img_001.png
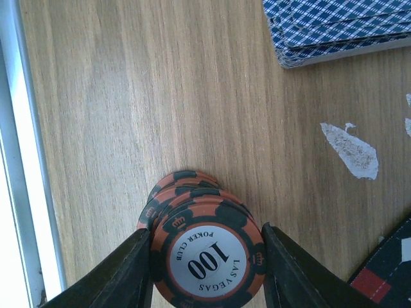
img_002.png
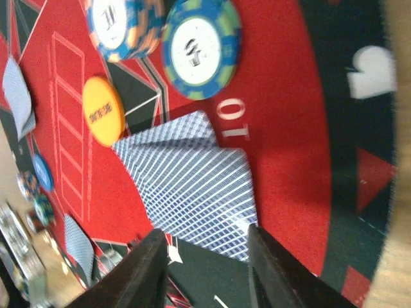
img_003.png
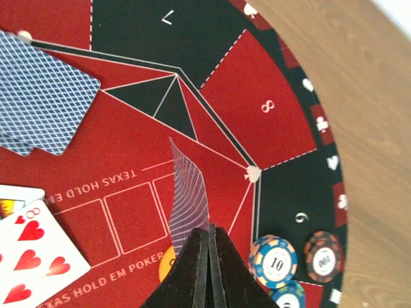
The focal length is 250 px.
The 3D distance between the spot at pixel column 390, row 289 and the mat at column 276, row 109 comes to 240 millimeters.
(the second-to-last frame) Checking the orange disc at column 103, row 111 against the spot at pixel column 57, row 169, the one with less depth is the orange disc at column 103, row 111.
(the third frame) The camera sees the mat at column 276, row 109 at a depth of 237 millimeters.
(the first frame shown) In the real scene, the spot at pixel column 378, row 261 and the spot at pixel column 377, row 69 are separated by 93 millimeters, point to point.
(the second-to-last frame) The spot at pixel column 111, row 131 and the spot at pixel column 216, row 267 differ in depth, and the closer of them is the spot at pixel column 216, row 267.
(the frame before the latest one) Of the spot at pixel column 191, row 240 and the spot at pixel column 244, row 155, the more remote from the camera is the spot at pixel column 191, row 240.
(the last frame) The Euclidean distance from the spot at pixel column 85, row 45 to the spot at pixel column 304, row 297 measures 287 millimeters.
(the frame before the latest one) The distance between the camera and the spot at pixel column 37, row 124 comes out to 279 millimeters.
